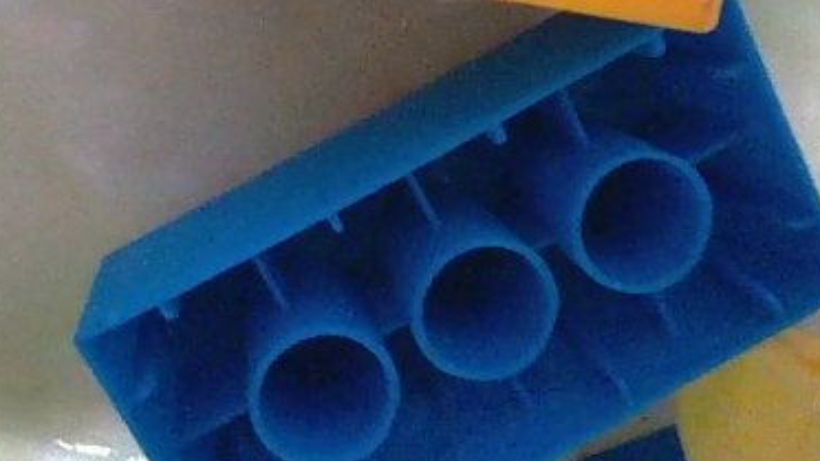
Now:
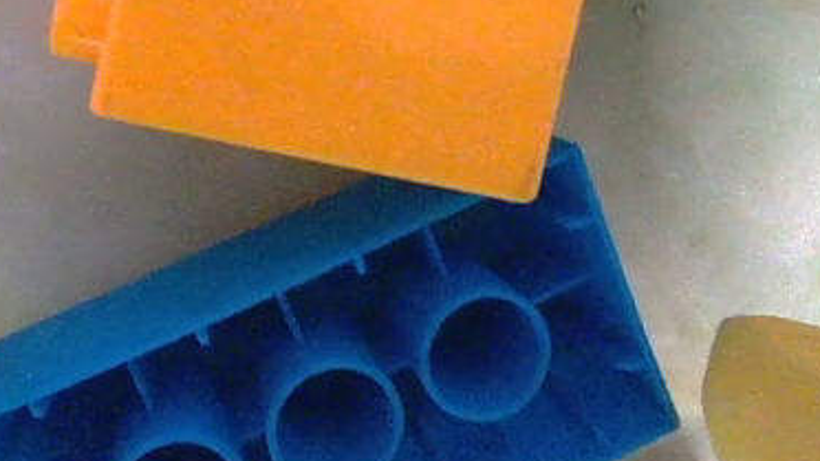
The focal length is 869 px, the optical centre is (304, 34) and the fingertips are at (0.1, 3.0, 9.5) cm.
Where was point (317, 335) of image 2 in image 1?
[452, 217]
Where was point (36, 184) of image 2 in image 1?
[127, 70]
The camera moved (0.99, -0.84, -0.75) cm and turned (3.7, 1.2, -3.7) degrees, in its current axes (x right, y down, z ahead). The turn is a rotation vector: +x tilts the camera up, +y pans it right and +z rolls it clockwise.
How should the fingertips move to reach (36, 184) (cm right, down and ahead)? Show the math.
Same point in image 1: (127, 70)
Lens distortion: small
Without the rotation = (127, 70) rotated by (-3.7, -1.2, 3.7) degrees = (103, 114)
Parallax in y = 114 − 184 = -70 px
Pixels from centre = 114 − 34 = 80 px
Depth = (focal length × move down − pixels from centre × move ahead) / parallax = (869 × (-0.84) − 80 × (-0.75)) / (-70) = (-729.96 − (-60)) / (-70) = -669.96 / (-70) = 9.6 cm
Right of the camera = (x − centre x) × depth / focal length = (36 − 304) × 9.6 / 869 = -3.0 cm
Down from the camera = (y − centre y) × depth / focal length = (184 − 34) × 9.6 / 869 = 1.7 cm
Offset = (right, down, depth) − fingertips = (-3.0, 1.7, 9.6) − (0.1, 3.0, 9.5) = (-3.1, -1.3, 0.1) cm
Between the fingers? maybe
